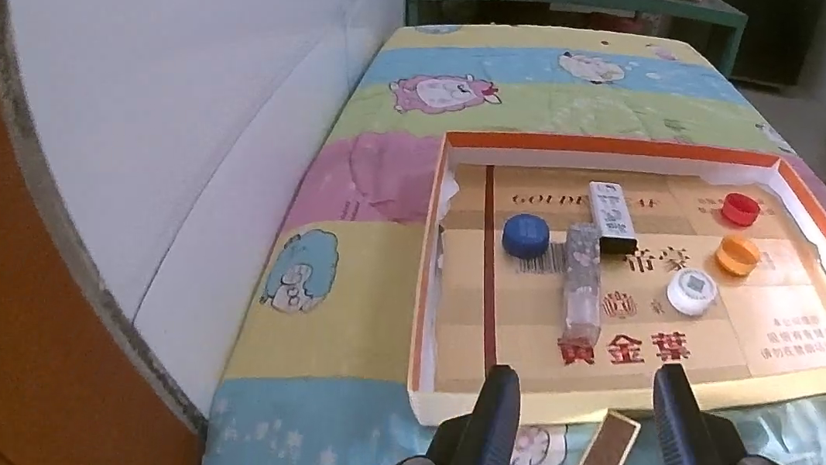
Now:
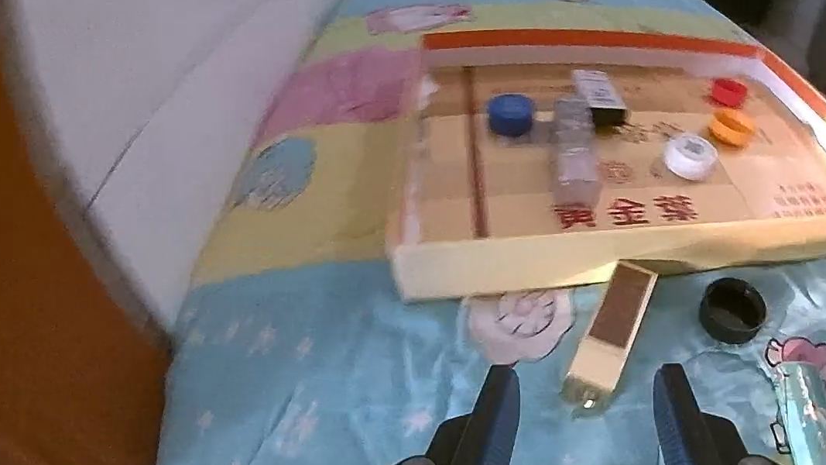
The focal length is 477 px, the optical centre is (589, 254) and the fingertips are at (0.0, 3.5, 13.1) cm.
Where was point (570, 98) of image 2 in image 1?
[584, 226]
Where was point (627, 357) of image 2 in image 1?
out of view
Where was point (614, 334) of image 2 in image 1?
out of view
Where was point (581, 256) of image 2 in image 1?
[576, 403]
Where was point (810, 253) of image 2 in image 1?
[791, 396]
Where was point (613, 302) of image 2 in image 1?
[599, 452]
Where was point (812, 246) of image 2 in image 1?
[792, 392]
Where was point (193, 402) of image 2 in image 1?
out of view
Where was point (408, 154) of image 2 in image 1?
[427, 270]
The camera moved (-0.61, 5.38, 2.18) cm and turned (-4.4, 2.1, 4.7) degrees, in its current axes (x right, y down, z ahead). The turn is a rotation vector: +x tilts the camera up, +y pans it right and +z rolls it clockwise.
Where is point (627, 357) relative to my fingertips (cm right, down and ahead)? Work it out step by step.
Same point in image 1: out of view, so can't triangulate
Estimated depth ≈ 17.1 cm
Right of the camera = (x - centre x) · depth / focal length = (627 - 589) · 17.1 / 477 = 1.4 cm
Down from the camera = (y - centre y) · depth / focal length = (357 - 254) · 17.1 / 477 = 3.7 cm
Offset = (right, down, depth) - fingertips = (1.4, 3.7, 17.1) - (0.0, 3.5, 13.1) = (1.4, 0.2, 4.0) cm
Is that point where the fingertips would close? no
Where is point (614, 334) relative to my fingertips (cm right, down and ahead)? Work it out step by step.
Same point in image 1: out of view, so can't triangulate
Estimated depth ≈ 17.5 cm
Right of the camera = (x - centre x) · depth / focal length = (614 - 589) · 17.5 / 477 = 0.9 cm
Down from the camera = (y - centre y) · depth / focal length = (334 - 254) · 17.5 / 477 = 2.9 cm
Offset = (right, down, depth) - fingertips = (0.9, 2.9, 17.5) - (0.0, 3.5, 13.1) = (0.9, -0.6, 4.4) cm
Is that point where the fingertips would close? no
